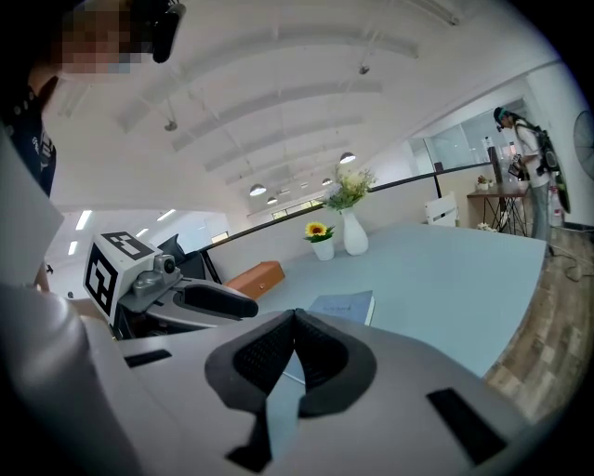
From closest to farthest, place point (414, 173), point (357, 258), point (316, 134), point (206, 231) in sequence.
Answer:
point (357, 258)
point (414, 173)
point (316, 134)
point (206, 231)

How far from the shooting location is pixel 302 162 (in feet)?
16.398

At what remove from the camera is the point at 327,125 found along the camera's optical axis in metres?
3.554

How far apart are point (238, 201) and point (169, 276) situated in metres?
5.838

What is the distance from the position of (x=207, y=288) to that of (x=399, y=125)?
15.851 ft

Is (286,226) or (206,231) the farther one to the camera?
(206,231)

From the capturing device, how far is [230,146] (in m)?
3.263

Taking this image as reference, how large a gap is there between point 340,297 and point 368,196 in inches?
28.83

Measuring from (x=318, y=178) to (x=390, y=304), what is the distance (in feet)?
21.211

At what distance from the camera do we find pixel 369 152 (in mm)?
4133

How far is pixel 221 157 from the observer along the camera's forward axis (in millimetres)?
3507

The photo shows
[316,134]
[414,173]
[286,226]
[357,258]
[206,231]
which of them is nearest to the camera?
[357,258]

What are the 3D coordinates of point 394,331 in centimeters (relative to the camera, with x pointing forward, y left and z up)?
(18.3, -16.7, -15.9)

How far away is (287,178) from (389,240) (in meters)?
5.859

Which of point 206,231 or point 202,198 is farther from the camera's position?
point 206,231

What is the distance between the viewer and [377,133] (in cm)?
341.6

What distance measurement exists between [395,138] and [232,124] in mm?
4296

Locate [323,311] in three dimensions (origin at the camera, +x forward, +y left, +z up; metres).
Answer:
(0.290, -0.059, -0.166)

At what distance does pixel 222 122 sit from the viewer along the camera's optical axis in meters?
2.423

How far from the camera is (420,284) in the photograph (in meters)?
0.256

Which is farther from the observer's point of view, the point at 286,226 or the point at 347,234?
the point at 286,226

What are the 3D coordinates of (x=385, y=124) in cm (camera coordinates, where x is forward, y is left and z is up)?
(296.2, -250.8, 326.0)

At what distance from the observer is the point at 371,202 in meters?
0.820
